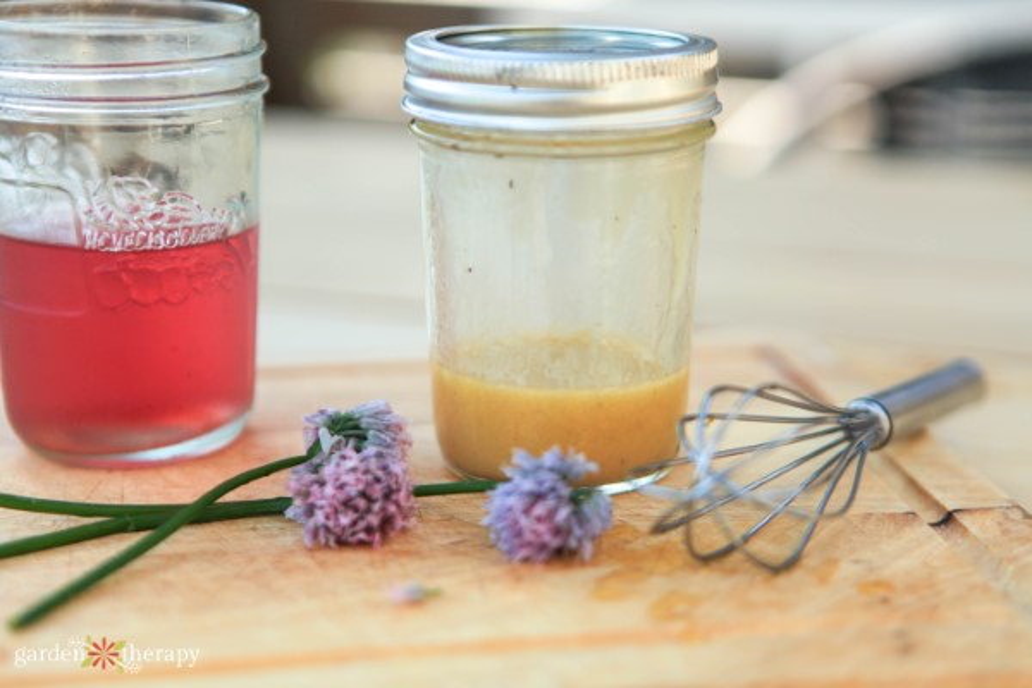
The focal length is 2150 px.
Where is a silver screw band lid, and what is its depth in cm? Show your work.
Location: (561, 78)
Edge pixels: (406, 74), (716, 81)
Apparent span = √((716 - 406)² + (81 - 74)²) = 310 px
True span ≈ 6.8 cm
Distance = focal length · true span / apparent span = 2150 · 6.8 / 310 = 47.2 cm
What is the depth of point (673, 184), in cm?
49.0
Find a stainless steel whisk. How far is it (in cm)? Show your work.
Location: (790, 460)
Edge pixels: (652, 528), (979, 374)
Apparent span = √((979 - 652)² + (528 - 374)²) = 361 px
True span ≈ 8.6 cm
Distance = focal length · true span / apparent span = 2150 · 8.6 / 361 = 51.2 cm
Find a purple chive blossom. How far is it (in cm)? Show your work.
Location: (353, 477)
Edge pixels: (336, 546), (374, 401)
Apparent span = √((374 - 336)² + (546 - 401)²) = 150 px
True span ≈ 3.3 cm
Distance = focal length · true span / apparent span = 2150 · 3.3 / 150 = 47.3 cm
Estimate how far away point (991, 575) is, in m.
0.470
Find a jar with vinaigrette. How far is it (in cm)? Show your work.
Location: (561, 236)
Edge pixels: (561, 30), (592, 480)
Apparent span = √((592 - 561)² + (480 - 30)²) = 451 px
True span ≈ 10.3 cm
Distance = focal length · true span / apparent span = 2150 · 10.3 / 451 = 49.1 cm
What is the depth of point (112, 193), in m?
0.497
